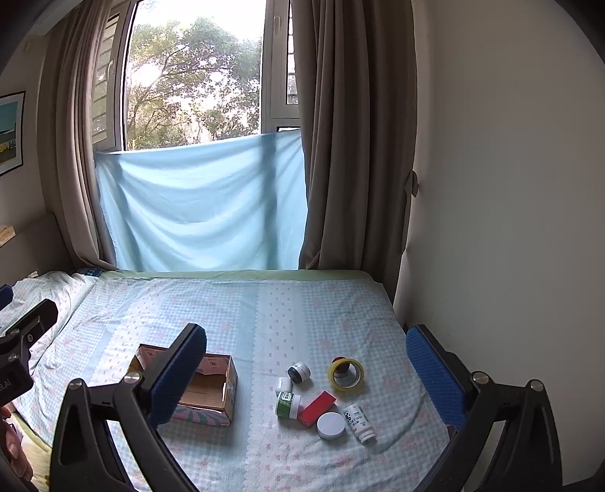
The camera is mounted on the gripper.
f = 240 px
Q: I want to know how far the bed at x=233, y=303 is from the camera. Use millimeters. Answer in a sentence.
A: The bed at x=233, y=303 is at a depth of 903 millimetres.
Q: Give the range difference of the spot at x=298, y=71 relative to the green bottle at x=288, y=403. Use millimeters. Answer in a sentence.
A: The offset in depth of the spot at x=298, y=71 relative to the green bottle at x=288, y=403 is 303 millimetres.
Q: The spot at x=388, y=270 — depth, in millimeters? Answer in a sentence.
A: The spot at x=388, y=270 sits 1097 millimetres from the camera.
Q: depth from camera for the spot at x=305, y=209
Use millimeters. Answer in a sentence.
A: Looking through the camera, the spot at x=305, y=209 is about 1224 millimetres away.
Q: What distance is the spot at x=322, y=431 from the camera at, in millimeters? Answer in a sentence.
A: In this image, the depth of the spot at x=322, y=431 is roughly 432 millimetres.
